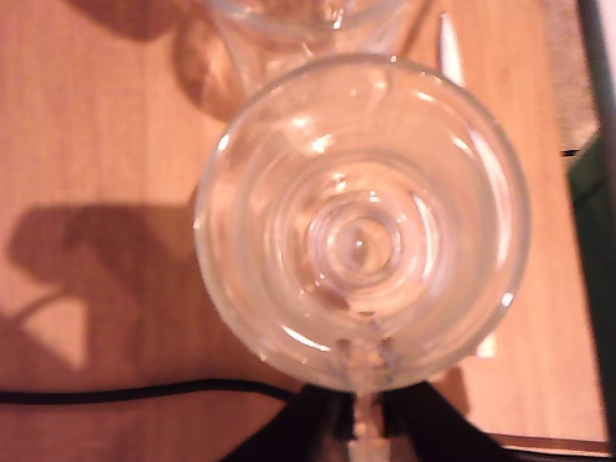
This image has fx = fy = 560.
From this vantage point, how far off is point (65, 141)? -> 24.6 cm
Estimate depth: point (579, 448). -> 20.8 cm
I'd like the distance from the camera to point (56, 167). -> 24.3 cm
how far away is point (599, 156) from the camera in this shot -> 25.2 cm
What's the 3D distance point (56, 167) to point (65, 141)? -> 1.2 cm
Checking: how far is point (1, 40) from my camera right now? -> 25.8 cm
